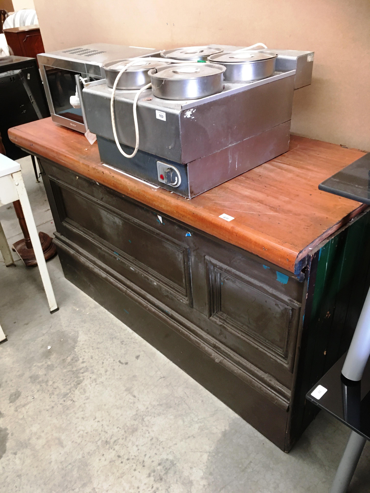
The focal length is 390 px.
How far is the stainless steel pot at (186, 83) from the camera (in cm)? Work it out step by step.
Opposite edges: (147, 74), (224, 71)
True size ≈ 20.1 cm
Size in the image = √((224 - 147)² + (74 - 71)²) = 77 px
Depth = focal length × true size / size in the image = 390 × 20.1 / 77 = 101.8 cm
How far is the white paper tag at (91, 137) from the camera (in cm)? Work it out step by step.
Opposite edges: (85, 132), (95, 141)
True size ≈ 5.2 cm
Size in the image = √((95 - 85)² + (141 - 132)²) = 13 px
Depth = focal length × true size / size in the image = 390 × 5.2 / 13 = 156.0 cm
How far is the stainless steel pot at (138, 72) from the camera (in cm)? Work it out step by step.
Opposite edges: (102, 65), (167, 64)
True size ≈ 19.3 cm
Size in the image = √((167 - 102)² + (65 - 64)²) = 65 px
Depth = focal length × true size / size in the image = 390 × 19.3 / 65 = 115.8 cm
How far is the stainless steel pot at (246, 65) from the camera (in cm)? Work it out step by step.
Opposite edges: (209, 61), (276, 54)
True size ≈ 19.3 cm
Size in the image = √((276 - 209)² + (61 - 54)²) = 67 px
Depth = focal length × true size / size in the image = 390 × 19.3 / 67 = 112.3 cm
